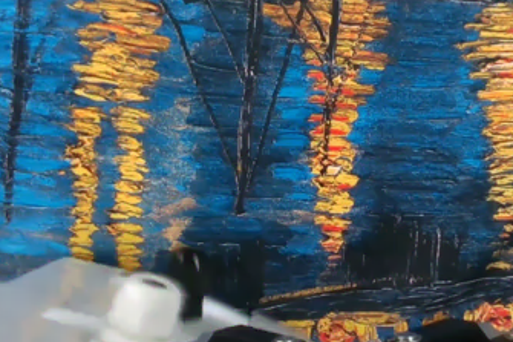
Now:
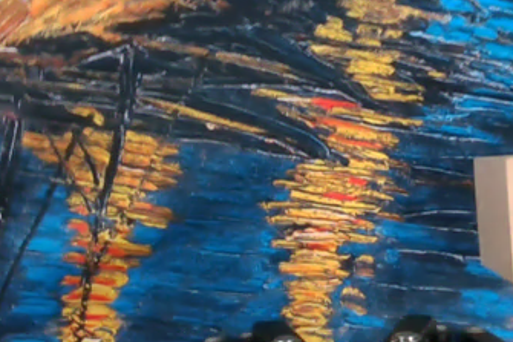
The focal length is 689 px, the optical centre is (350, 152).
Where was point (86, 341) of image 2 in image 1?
[330, 168]
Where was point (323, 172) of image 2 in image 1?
[506, 13]
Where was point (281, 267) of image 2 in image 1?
[479, 95]
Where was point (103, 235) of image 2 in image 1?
[336, 79]
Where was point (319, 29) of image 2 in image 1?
out of view
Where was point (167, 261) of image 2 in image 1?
[387, 99]
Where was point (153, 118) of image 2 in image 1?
out of view
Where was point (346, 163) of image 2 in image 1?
out of view
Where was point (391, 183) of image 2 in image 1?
out of view
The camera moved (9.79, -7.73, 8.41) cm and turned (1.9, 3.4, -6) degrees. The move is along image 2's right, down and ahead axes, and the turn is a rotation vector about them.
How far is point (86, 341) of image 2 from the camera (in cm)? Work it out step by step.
Match in image 1: (330, 168)
Lens distortion: small
Without the rotation = (330, 168) rotated by (-1.9, -3.4, 6) degrees = (286, 187)
Disparity in x = 286 − 86 = 200 px
Pixels from centre = 286 − 350 = -64 px
Depth = (focal length × move right − pixels from centre × move ahead) / disparity = (689 × 9.79 − (-64) × 8.41) / 200 = (6745.31 − (-538.24)) / 200 = 7283.55 / 200 = 36.4 cm
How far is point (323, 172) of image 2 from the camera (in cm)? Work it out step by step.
Match in image 1: (506, 13)
Lens distortion: small
Without the rotation = (506, 13) rotated by (-1.9, -3.4, 6) degrees = (475, 53)
Disparity in x = 475 − 323 = 152 px
Pixels from centre = 475 − 350 = 125 px
Depth = (focal length × move right − pixels from centre × move ahead) / disparity = (689 × 9.79 − 125 × 8.41) / 152 = (6745.31 − 1051.25) / 152 = 5694.06 / 152 = 37.5 cm
